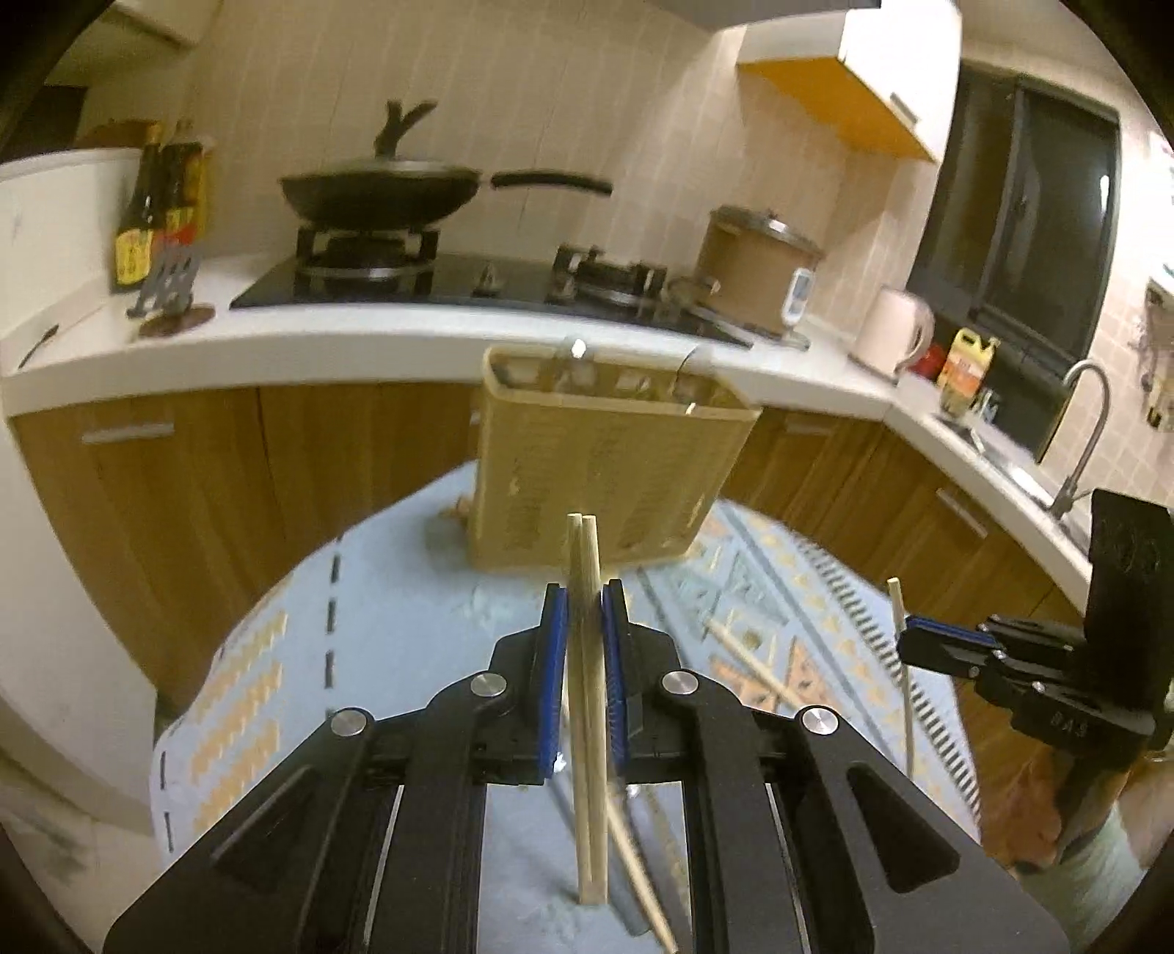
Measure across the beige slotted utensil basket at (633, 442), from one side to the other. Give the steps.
Real size ≈ 15.7 cm
Edge pixels: (607, 565), (624, 356)
Apparent size = √((624 - 607)² + (565 - 356)²) = 210 px
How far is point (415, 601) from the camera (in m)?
0.284
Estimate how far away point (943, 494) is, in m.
0.678
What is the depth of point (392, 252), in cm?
54.6
